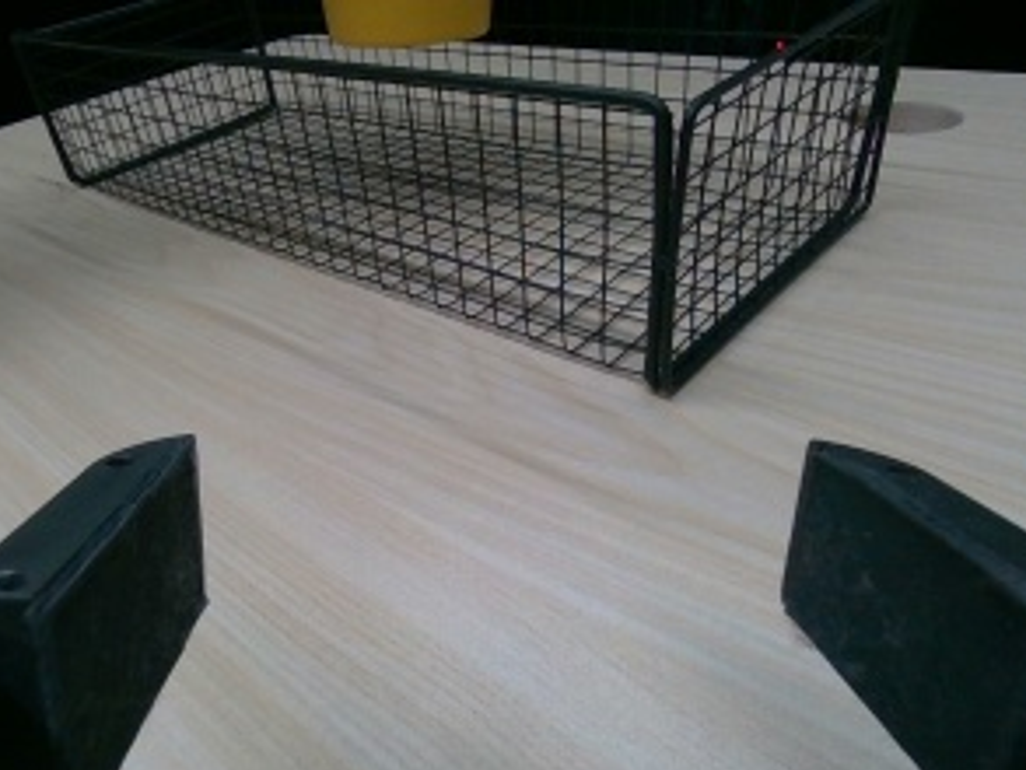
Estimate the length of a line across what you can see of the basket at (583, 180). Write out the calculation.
Real size ≈ 35.4 cm
Edge pixels: (120, 196), (870, 196)
Apparent size = 870 − 120 = 750 px
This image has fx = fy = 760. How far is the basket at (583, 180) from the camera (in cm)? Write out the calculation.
Depth = focal length × real size / apparent size = 760 × 35.4 / 750 = 35.9 cm
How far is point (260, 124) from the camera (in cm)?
47.0
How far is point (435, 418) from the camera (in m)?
0.217
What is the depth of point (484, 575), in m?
0.169
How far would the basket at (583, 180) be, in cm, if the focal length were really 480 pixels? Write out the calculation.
Depth = focal length × real size / apparent size = 480 × 35.4 / 750 = 22.7 cm
